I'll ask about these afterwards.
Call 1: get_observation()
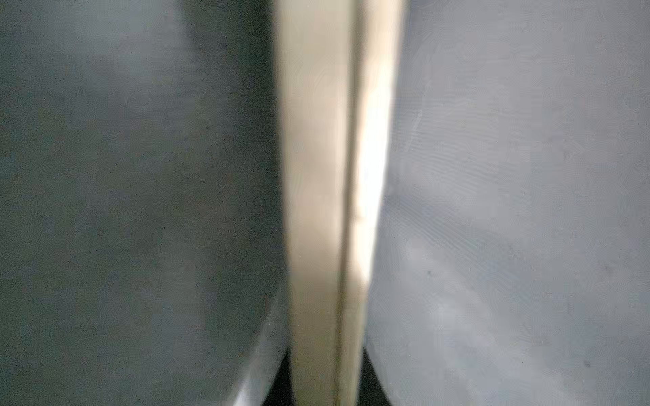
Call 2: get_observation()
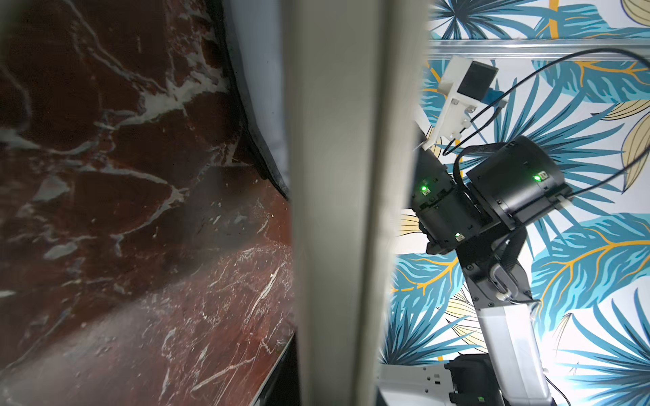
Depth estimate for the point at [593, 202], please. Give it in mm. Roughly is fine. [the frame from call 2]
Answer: 581 mm
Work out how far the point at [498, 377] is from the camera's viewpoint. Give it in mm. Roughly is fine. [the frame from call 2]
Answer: 330 mm
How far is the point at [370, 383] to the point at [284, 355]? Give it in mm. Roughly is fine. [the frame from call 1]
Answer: 30 mm
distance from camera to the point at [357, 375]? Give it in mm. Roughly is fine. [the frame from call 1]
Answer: 65 mm
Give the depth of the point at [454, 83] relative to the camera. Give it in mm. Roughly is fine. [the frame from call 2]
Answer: 251 mm
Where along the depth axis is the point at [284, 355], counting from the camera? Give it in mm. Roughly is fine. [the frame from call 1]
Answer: 77 mm
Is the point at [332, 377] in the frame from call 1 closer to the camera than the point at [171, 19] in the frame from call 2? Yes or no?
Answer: Yes
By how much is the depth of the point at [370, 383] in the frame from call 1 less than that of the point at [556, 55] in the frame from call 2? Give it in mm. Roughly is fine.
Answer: 500 mm
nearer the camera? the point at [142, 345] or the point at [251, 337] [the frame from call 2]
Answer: The point at [142, 345]
